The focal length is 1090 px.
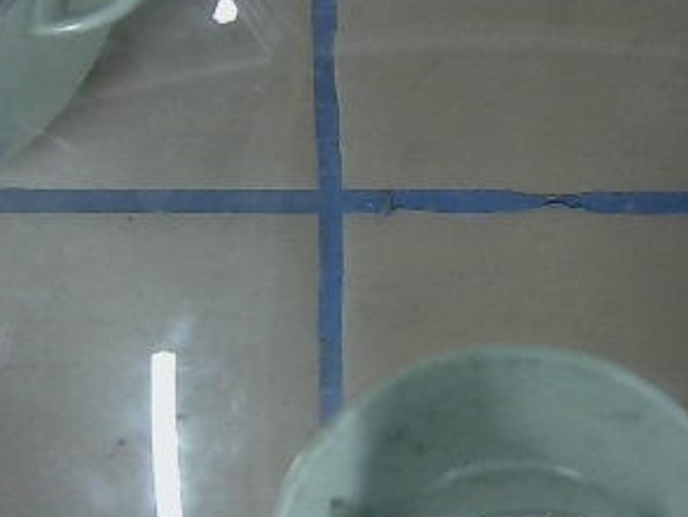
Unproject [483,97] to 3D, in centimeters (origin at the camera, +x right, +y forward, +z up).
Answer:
(5.7, 43.8, 6.6)

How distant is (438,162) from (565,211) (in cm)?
5.7

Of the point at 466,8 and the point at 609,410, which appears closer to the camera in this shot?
the point at 609,410

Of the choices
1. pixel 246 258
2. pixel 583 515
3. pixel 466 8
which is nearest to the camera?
pixel 583 515

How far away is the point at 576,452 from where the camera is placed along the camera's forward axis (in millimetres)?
153

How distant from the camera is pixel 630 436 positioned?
155mm

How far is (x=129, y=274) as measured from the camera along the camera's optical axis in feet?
1.518

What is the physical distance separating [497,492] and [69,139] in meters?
0.348

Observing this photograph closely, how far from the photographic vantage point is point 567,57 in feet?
1.416

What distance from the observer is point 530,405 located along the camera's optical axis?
155 mm

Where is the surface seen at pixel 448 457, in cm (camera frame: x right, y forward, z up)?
(1.5, 15.3, -2.8)

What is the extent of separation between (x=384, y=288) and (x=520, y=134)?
0.087 metres

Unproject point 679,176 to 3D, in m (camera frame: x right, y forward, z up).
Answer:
(0.139, 0.440, 0.034)

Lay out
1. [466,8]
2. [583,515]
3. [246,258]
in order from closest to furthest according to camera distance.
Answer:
[583,515] < [466,8] < [246,258]

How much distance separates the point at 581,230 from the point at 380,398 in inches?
12.15

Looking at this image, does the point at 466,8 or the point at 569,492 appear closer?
the point at 569,492

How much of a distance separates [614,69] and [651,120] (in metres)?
0.027

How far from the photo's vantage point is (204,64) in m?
0.441

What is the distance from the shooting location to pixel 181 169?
0.458 m

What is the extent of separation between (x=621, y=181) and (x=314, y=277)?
5.29 inches

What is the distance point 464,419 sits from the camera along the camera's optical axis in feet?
0.507

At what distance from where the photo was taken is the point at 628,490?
0.502 ft

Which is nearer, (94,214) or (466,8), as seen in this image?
(466,8)
